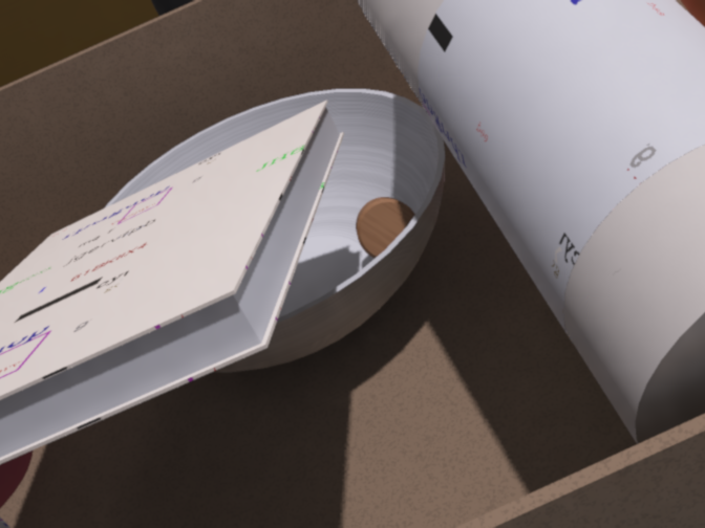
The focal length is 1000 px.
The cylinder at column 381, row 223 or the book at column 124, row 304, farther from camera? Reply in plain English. That's the cylinder.
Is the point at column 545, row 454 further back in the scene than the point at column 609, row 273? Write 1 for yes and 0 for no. 1
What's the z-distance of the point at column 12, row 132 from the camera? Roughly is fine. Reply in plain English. That's 56 cm.
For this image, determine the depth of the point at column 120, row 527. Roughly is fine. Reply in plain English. Looks like 43 cm.
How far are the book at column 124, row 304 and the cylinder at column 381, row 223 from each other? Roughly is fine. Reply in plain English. Around 18 cm, point to point.
